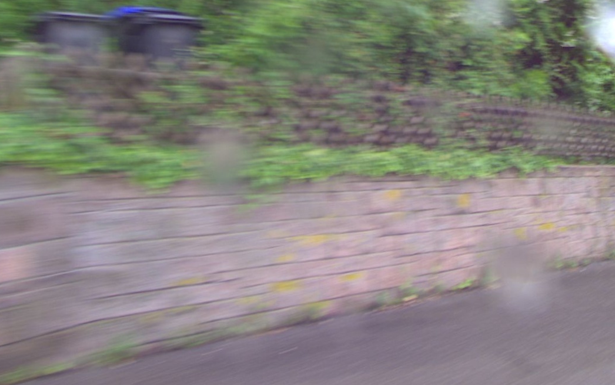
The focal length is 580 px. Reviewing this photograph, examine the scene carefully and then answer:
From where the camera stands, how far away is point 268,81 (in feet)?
14.3

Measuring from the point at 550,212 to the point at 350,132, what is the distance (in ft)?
9.60

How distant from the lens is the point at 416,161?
203 inches

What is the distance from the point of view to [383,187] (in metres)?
4.96

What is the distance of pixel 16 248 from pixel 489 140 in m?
4.24

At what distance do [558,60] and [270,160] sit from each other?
4.96 m

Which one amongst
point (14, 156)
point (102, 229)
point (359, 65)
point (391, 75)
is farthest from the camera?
point (391, 75)

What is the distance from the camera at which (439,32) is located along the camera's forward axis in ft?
21.5

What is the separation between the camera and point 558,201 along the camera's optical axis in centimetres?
651

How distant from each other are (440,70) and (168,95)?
3308 mm

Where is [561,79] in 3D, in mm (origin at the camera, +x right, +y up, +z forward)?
(3986, 1711, 8701)

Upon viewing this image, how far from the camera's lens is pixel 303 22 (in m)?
4.78

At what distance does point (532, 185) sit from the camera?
6.17 meters

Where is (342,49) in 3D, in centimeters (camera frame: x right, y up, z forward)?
(30, 117, 493)

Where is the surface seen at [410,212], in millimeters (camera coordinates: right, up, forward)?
(921, -172, 5127)

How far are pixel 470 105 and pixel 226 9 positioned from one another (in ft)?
8.37

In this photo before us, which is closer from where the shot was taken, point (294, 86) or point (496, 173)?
point (294, 86)

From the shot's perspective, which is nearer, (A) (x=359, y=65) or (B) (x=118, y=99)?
(B) (x=118, y=99)

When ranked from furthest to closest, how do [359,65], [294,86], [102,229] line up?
[359,65]
[294,86]
[102,229]

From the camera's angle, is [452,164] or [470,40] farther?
[470,40]

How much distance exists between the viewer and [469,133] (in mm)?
5663

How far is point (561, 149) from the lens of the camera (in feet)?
26.3

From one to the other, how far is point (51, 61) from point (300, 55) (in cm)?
194
